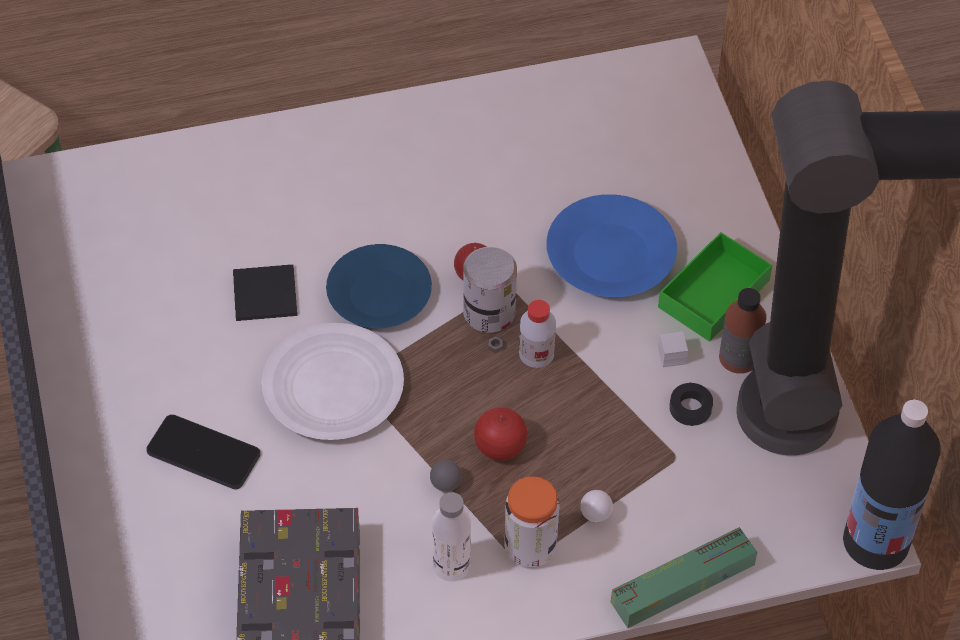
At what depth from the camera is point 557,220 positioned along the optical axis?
126.73 inches

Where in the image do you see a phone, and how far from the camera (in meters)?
(203,451), 2.997 meters

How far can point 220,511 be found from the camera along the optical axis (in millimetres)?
2951

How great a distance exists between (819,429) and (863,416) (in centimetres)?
21.5

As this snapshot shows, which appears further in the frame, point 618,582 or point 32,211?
point 32,211

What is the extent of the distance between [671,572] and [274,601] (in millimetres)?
511

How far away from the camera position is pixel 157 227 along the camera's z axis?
10.611 feet

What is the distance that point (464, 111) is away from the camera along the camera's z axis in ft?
11.06

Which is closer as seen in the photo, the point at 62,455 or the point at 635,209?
the point at 62,455

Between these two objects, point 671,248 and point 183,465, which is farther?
point 671,248

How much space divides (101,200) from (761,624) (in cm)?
125.7

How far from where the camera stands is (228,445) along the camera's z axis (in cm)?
300.3

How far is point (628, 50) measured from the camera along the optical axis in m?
3.45

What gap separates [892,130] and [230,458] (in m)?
1.00

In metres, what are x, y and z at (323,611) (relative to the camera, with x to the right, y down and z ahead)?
(-0.197, 0.368, 2.795)

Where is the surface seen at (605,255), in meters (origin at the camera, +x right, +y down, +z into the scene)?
(0.181, -0.093, 3.205)

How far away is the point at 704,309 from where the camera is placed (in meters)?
3.15

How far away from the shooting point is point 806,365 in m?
2.88
